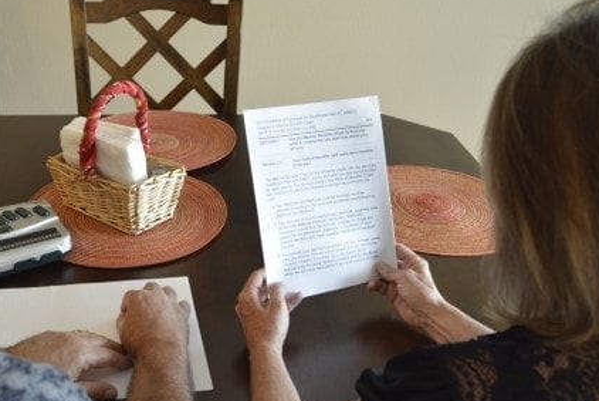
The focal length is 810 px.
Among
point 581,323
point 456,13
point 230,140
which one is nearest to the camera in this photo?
point 581,323

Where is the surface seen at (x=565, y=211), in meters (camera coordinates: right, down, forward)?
(0.25, 0.01, 0.80)

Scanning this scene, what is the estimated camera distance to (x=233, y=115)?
1.96 metres

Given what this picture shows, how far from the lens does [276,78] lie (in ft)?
9.51

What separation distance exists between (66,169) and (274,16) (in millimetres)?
1559

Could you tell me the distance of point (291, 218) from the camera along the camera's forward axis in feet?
3.84

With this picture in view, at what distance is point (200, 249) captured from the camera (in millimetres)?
1348

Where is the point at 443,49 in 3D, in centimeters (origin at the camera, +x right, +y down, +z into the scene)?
(51, -54, 293)

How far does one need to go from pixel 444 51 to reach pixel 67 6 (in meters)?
1.33

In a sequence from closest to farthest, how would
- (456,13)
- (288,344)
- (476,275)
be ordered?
(288,344) < (476,275) < (456,13)

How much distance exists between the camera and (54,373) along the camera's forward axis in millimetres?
763

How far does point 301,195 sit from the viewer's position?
3.85 feet

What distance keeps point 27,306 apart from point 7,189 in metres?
0.39

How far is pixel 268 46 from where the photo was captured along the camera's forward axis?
2.83m

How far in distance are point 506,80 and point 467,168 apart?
3.03ft

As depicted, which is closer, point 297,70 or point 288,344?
point 288,344

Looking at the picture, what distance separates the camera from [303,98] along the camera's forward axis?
2962 mm

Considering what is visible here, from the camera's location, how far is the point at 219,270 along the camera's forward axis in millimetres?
1302

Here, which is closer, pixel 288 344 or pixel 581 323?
pixel 581 323

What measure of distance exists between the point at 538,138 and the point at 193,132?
1121 mm

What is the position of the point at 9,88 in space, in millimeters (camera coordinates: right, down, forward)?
(-1024, -393, 2807)

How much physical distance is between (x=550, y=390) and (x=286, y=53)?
2.21m

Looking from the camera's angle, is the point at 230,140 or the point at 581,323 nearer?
the point at 581,323
